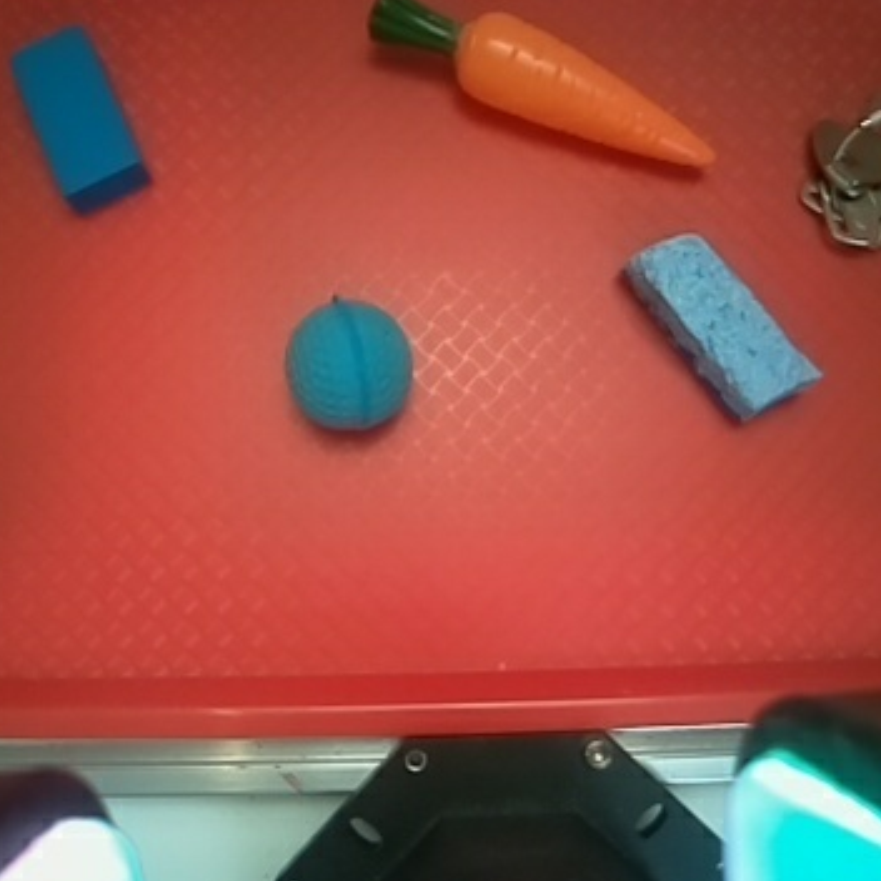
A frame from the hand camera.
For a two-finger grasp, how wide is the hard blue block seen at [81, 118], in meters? 0.03
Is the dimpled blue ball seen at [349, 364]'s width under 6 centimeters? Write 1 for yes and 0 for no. 1
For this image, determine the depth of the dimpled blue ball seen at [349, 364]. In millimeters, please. 253
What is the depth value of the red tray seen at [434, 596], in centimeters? 28
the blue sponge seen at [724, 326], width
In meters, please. 0.03
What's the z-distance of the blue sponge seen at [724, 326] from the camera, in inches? 11
